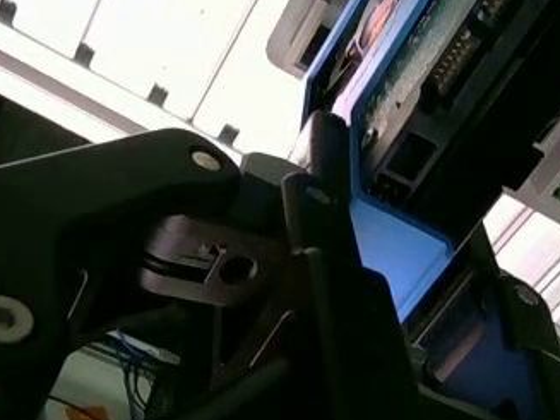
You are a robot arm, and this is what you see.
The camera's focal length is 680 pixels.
<question>how much farther is the surface at [122, 405] compared to the surface at [50, 360]</question>
<answer>~1345 millimeters</answer>
<question>What is the distance between the camera and the surface at [552, 378]?</question>
<answer>~96 millimeters</answer>
<question>Is distance camera to the surface at [250, 240] smaller than 200 millimeters? (Y/N)</question>
<answer>Y</answer>
<question>Please report the distance between the lens and the surface at [466, 290].</question>
<answer>~131 millimeters</answer>
<question>Give the depth of the surface at [187, 211] relative to the camera.</question>
<answer>~106 millimeters</answer>
